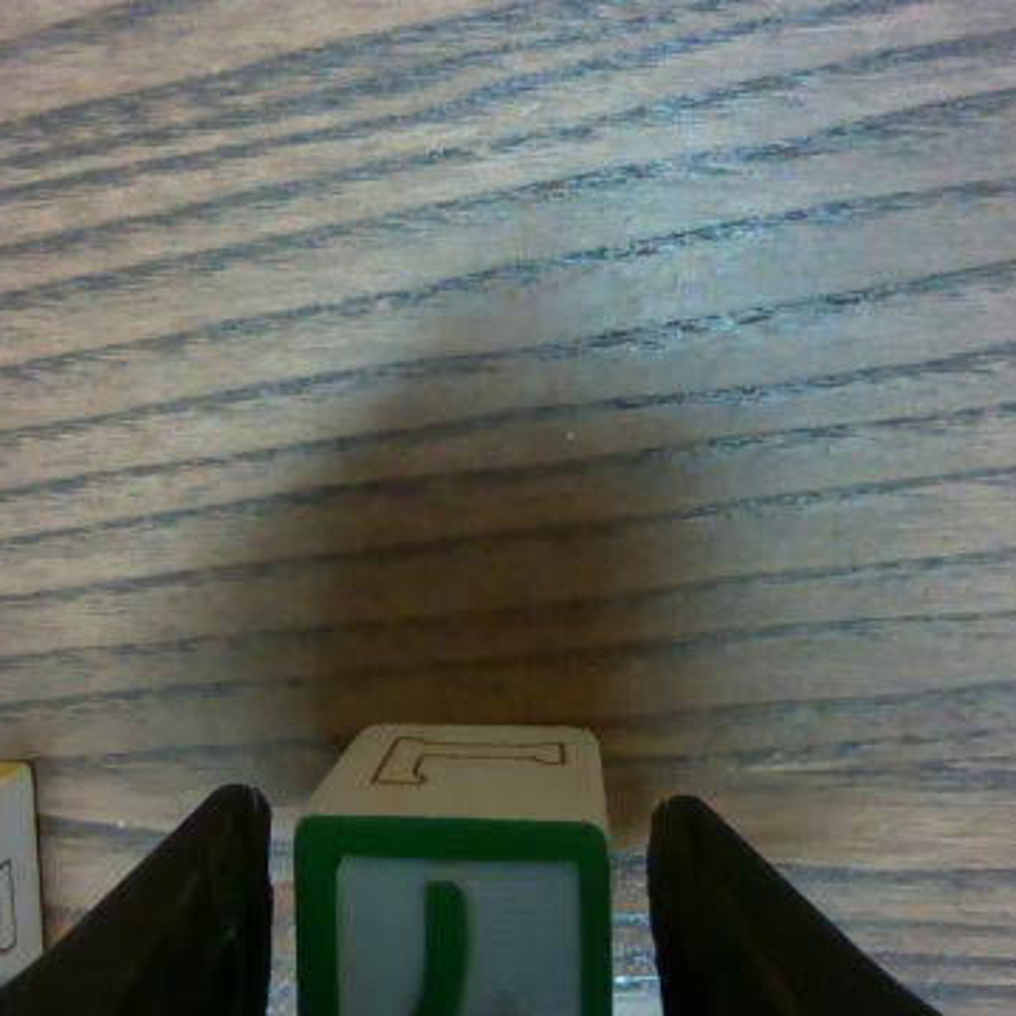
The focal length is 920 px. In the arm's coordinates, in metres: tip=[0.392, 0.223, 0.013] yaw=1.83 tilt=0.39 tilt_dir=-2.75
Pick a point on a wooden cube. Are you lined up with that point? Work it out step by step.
Wooden cube: pixel (455, 828)
Spot straight below the gripper: (480, 840)
Gap right in the picture ≈ -0.001 m
Gap up in the picture ≈ 0.009 m
Picture right, in the arm's axes = (cos(yaw), sin(yaw)) = (cos(1.83), sin(1.83)) = (-0.256, 0.967)
Picture up, in the arm's axes = (-sin(yaw), cos(yaw)) = (-0.967, -0.256)
Move = gap right × picture right + gap up × picture up = -0.001 × (-0.256, 0.967) + 0.009 × (-0.967, -0.256) = (-0.008, -0.003) m
Goal = tip + move = (0.392, 0.223) + (-0.008, -0.003) = (0.384, 0.220) m
Distance to move = √((-0.008)² + (-0.003)²) = 0.009 m
Lined up (within 0.02 m)? 0.009 < 0.02, so yes
